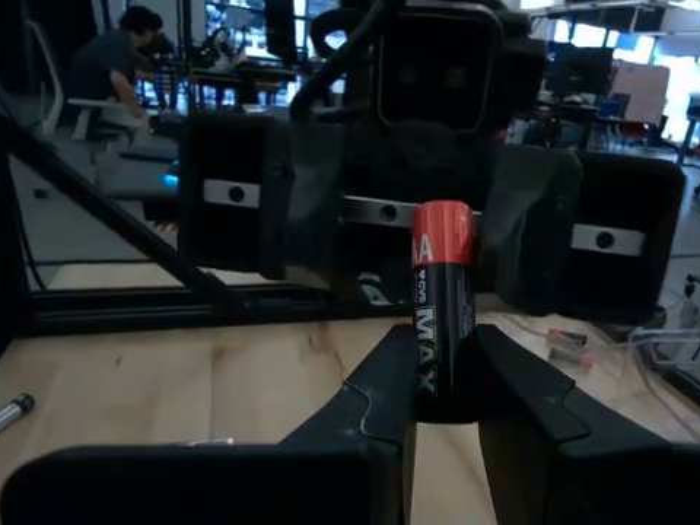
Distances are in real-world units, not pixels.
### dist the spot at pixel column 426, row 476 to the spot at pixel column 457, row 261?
Around 348 mm, point to point.

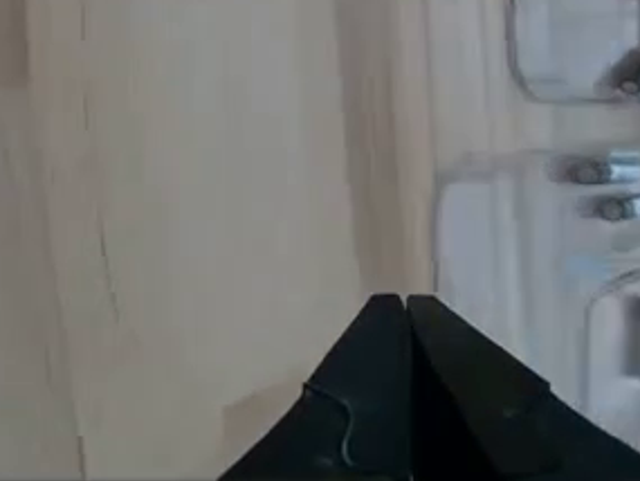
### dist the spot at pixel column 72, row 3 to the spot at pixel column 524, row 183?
Around 226 mm, point to point.

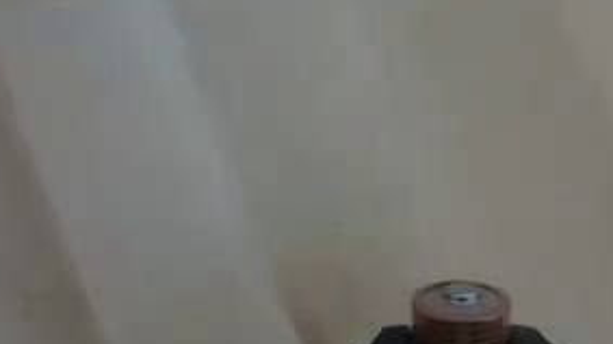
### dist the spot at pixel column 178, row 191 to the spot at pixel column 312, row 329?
Around 46 mm, point to point.

